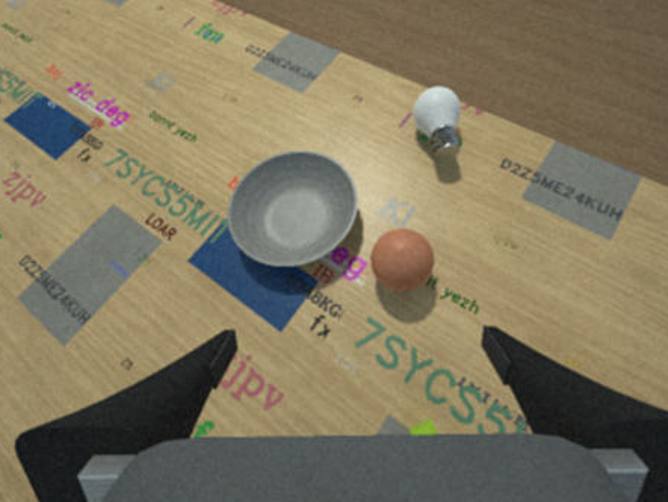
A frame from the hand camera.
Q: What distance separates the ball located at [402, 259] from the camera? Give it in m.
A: 0.280 meters.
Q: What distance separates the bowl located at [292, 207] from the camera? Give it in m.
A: 0.376 meters.
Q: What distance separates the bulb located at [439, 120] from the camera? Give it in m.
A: 0.348 meters.
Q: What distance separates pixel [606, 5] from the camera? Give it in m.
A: 1.352 meters.
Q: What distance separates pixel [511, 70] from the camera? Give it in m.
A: 1.294 meters.
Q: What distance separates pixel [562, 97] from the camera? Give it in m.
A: 1.210 meters.
